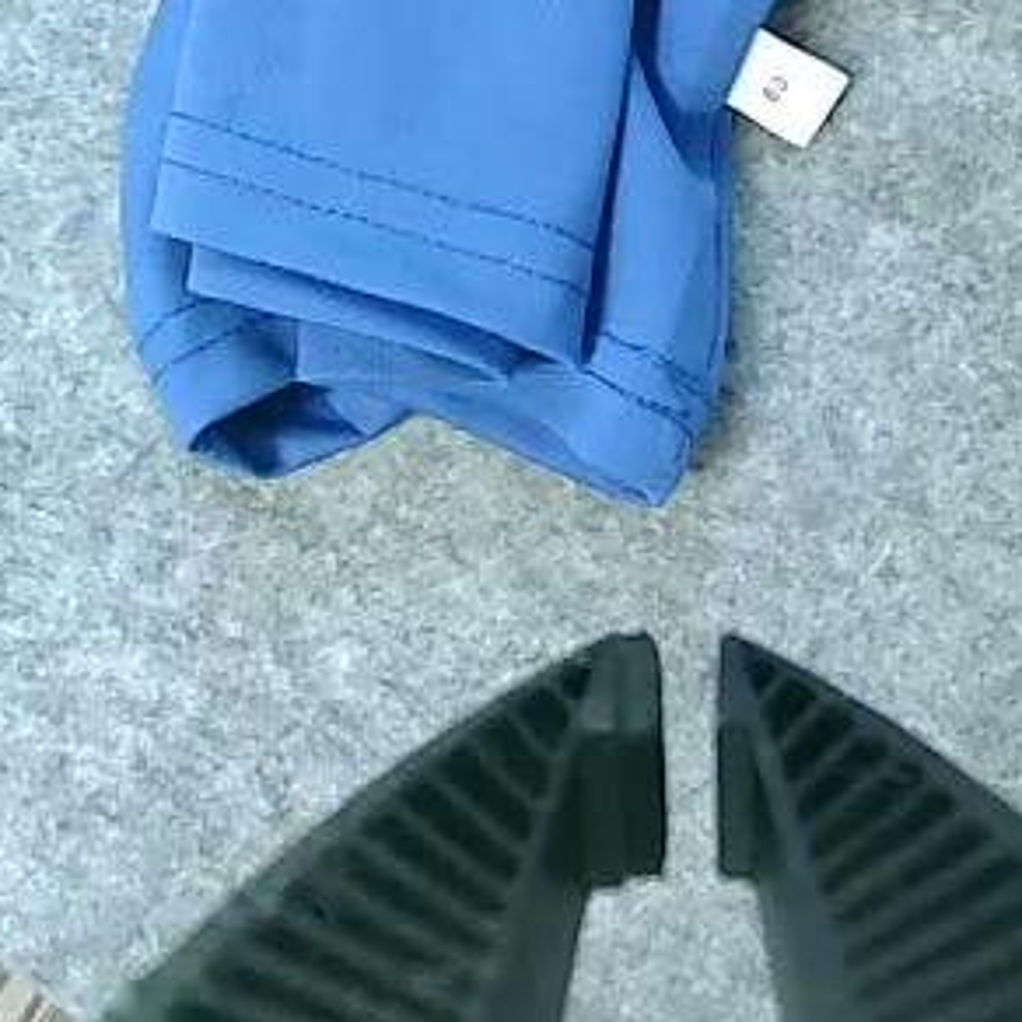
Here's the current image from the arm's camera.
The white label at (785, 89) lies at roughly 20.4 centimetres from the camera.
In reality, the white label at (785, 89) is 1.3 centimetres wide.
